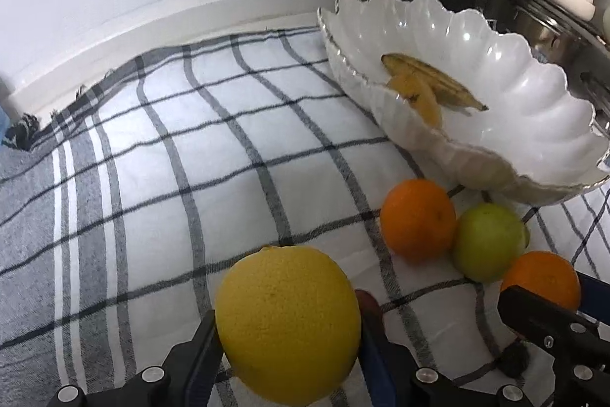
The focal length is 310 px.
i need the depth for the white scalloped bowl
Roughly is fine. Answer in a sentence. The camera sees the white scalloped bowl at a depth of 213 mm.
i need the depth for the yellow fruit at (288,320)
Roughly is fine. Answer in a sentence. The camera sees the yellow fruit at (288,320) at a depth of 90 mm.
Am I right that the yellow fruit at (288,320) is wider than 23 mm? yes
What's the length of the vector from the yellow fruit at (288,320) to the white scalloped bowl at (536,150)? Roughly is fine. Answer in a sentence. The estimated distance from the white scalloped bowl at (536,150) to the yellow fruit at (288,320) is 291 mm.
